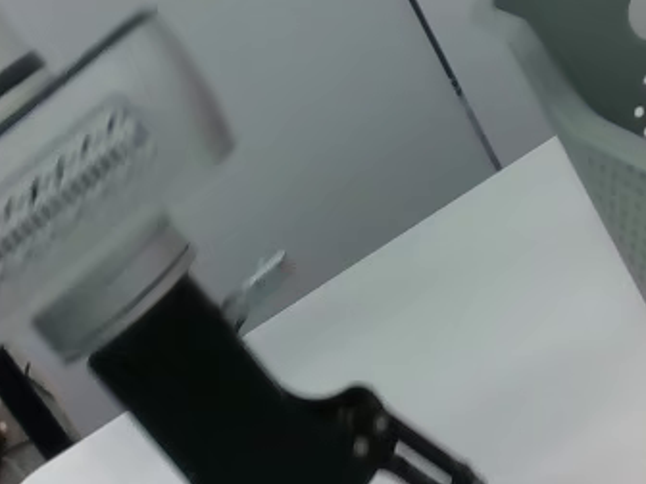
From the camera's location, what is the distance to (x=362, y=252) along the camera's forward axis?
36.12 inches

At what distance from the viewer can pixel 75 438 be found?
1.42 meters

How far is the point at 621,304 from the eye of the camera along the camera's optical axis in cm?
60.2

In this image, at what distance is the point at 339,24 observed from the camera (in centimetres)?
86.3

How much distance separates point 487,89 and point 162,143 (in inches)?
22.58

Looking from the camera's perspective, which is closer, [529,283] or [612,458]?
[612,458]

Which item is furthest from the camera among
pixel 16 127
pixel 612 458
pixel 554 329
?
pixel 554 329

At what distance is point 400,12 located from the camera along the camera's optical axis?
0.87 m

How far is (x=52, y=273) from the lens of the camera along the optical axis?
1.187ft

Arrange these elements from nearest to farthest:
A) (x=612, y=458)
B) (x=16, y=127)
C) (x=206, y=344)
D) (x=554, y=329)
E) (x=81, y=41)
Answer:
(x=16, y=127), (x=206, y=344), (x=612, y=458), (x=554, y=329), (x=81, y=41)

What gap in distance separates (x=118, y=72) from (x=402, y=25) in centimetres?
54.4

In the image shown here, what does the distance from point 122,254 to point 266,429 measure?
0.09m

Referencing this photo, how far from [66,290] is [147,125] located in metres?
0.06

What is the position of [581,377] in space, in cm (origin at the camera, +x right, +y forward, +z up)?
(12.3, 56.8, -6.4)

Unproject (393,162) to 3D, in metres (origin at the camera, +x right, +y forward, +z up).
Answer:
(0.054, 0.904, 0.062)

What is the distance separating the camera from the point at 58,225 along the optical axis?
358mm

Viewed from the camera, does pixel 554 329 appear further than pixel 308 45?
No

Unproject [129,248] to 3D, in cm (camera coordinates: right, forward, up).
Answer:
(-6.3, 37.5, -0.2)

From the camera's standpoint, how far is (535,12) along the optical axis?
493 mm

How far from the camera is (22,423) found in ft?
4.50

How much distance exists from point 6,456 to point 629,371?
230.5 centimetres

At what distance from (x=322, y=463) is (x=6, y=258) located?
0.14 metres
